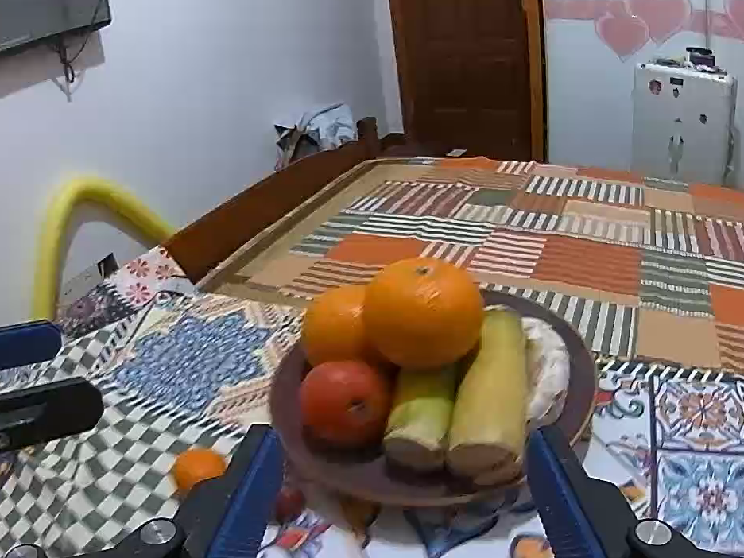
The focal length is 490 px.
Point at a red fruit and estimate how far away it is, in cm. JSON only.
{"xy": [345, 402], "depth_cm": 24.3}
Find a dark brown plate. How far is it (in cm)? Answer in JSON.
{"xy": [337, 475], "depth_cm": 23.7}
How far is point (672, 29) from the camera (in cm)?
148.6
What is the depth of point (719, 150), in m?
1.348
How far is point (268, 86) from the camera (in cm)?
183.7
